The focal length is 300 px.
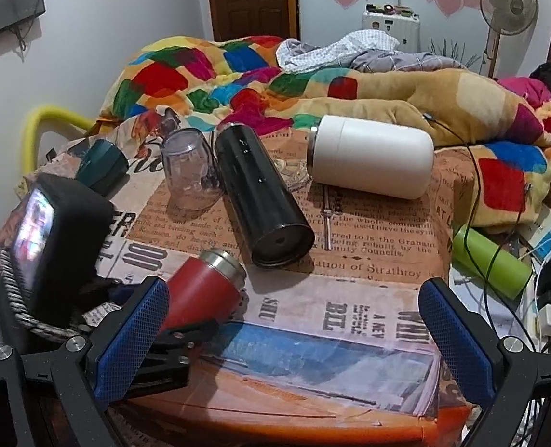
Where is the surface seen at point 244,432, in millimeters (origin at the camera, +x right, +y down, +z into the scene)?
(-27, 174, 201)

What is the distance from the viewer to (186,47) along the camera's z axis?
0.864m

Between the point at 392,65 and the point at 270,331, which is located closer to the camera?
the point at 270,331

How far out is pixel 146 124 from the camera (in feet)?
2.047

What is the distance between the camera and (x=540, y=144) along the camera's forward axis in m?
0.495

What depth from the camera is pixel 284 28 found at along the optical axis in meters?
2.311

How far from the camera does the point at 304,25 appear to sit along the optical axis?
178.3 cm

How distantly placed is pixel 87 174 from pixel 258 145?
0.253 meters

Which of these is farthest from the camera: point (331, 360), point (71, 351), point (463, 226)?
point (463, 226)

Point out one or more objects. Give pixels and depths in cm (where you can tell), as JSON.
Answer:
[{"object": "dark green cup", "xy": [103, 167], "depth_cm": 38.0}, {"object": "patchwork blanket", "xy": [214, 71], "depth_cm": 89.4}, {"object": "clear glass", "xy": [189, 167]}, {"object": "white flask", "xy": [373, 164], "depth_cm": 30.0}, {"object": "lime green bottle", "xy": [507, 272], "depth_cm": 37.1}, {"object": "table", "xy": [348, 361], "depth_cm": 22.8}]

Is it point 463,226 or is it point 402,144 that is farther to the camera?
point 463,226

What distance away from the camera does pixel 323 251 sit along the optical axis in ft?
1.005

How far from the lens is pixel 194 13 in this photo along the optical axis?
2.217 meters

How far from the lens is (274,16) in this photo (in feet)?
7.368

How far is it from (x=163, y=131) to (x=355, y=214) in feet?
1.511

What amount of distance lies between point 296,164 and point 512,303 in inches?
17.07

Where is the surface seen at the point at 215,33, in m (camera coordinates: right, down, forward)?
(-0.621, -1.864, 2.479)

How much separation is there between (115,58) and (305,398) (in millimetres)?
2008
